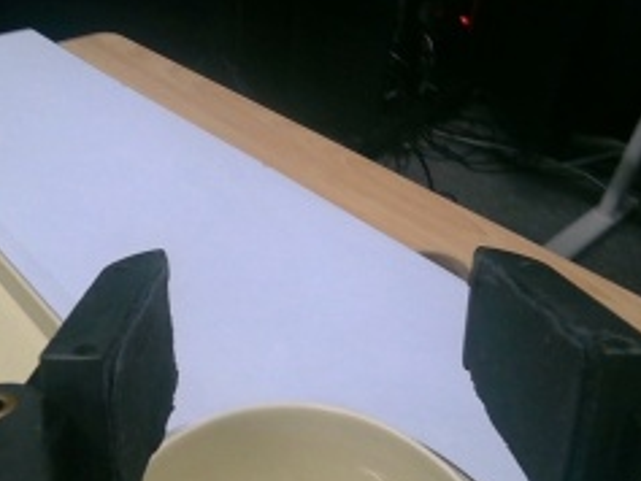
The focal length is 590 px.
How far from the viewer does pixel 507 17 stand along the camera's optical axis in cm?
190.6

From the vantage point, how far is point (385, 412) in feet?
0.937

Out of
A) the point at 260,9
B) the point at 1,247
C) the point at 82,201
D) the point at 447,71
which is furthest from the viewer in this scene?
the point at 447,71

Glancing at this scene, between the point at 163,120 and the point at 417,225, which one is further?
the point at 163,120

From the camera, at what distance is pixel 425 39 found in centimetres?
191.2

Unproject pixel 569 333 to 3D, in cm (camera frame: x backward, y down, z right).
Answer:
(-7.3, 1.1, 3.0)

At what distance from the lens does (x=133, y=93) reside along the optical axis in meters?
0.547

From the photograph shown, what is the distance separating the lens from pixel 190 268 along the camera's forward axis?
356 mm

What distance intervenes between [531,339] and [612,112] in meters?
2.015

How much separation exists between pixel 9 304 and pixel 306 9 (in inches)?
60.79

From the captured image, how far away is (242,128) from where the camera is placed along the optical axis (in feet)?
1.807

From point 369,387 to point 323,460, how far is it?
0.327 ft

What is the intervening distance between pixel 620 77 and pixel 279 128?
62.80 inches

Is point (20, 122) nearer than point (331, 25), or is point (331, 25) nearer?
point (20, 122)

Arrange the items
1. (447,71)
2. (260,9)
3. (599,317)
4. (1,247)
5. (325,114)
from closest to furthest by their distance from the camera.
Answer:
(599,317), (1,247), (260,9), (325,114), (447,71)

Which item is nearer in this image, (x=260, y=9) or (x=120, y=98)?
(x=120, y=98)

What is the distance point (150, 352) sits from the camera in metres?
0.079

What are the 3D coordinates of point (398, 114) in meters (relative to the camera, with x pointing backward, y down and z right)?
(-1.912, -0.400, 0.244)

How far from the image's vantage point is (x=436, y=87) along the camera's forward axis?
2.064 meters

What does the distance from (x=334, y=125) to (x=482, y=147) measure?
21.27 inches

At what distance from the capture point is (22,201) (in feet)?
1.298

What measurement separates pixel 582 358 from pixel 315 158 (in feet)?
1.509

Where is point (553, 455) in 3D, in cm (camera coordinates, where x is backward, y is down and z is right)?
(-7.6, 2.7, 2.9)
